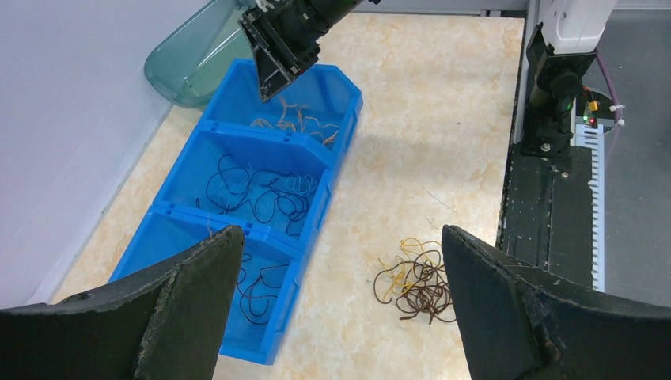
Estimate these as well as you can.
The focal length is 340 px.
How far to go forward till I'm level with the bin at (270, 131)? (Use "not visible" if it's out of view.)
332 mm
